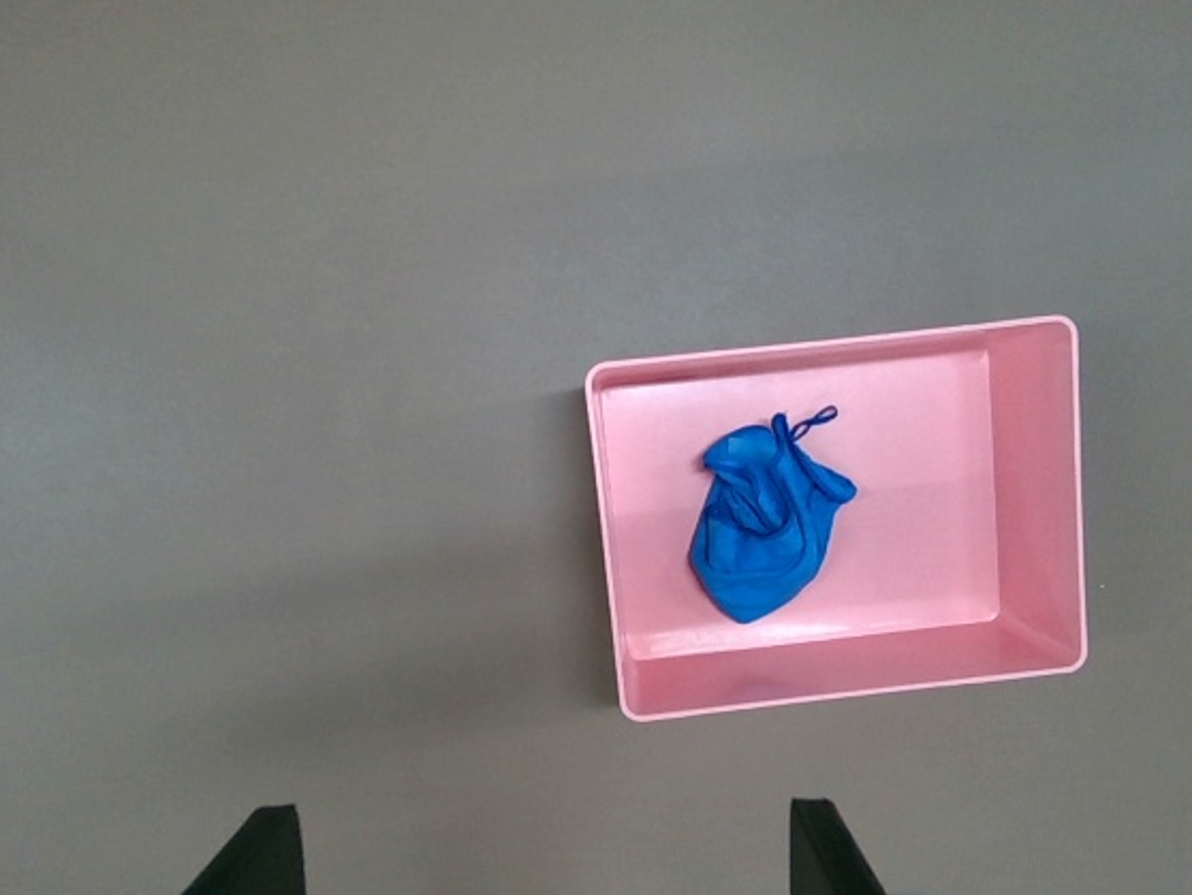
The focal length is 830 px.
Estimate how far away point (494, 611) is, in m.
0.64
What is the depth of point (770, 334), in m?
0.62
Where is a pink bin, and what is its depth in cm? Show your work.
Position in the image: (829, 684)
Opposite edges: (603, 544), (1079, 492)
Apparent size = sqrt((1079 - 603)^2 + (544 - 492)^2) = 479 px
True size ≈ 33.1 cm
Depth = focal length * true size / apparent size = 830 * 33.1 / 479 = 57.4 cm
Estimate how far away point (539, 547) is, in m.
0.64
